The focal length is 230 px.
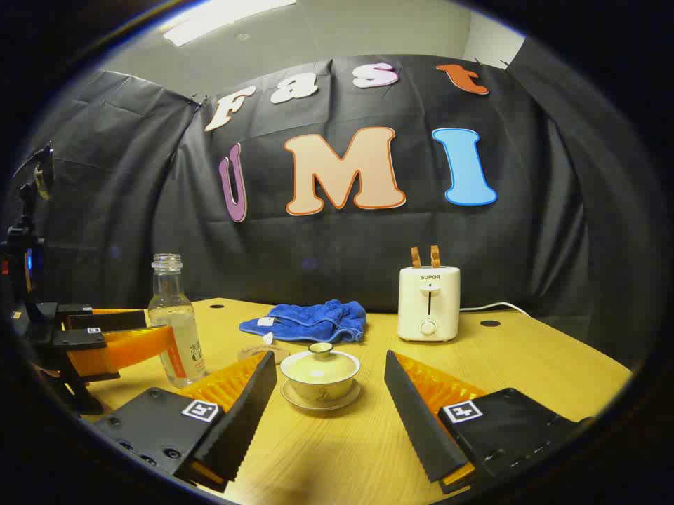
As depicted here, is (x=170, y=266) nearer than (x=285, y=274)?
Yes

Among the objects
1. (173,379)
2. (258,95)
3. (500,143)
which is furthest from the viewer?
(258,95)

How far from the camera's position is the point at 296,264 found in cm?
76.0

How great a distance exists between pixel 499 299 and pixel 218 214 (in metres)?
1.06

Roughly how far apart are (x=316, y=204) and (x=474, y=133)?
0.62 meters

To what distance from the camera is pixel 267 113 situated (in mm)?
778

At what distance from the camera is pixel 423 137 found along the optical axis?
626 mm

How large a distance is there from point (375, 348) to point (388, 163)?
1.975 ft

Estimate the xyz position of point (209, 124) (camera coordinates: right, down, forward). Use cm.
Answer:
(-65.7, -76.0, 85.7)

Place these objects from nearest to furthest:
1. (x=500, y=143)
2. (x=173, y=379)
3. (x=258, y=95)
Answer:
1. (x=173, y=379)
2. (x=500, y=143)
3. (x=258, y=95)

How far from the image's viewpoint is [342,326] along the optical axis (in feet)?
1.53

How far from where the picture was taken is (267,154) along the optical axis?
2.492ft

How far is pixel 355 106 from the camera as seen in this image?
69.2cm

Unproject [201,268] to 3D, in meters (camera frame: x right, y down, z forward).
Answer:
(-0.576, 0.073, 0.842)

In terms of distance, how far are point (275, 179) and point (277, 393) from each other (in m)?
0.74

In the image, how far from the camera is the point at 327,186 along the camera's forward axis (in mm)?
710

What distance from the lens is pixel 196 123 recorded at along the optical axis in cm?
85.0

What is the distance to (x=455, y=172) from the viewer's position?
1.960 ft

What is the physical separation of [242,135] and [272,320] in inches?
33.44

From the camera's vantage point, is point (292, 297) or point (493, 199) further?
point (292, 297)

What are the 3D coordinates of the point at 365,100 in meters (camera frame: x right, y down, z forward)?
(0.110, -0.664, 0.682)

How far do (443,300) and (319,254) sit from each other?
44.0 cm
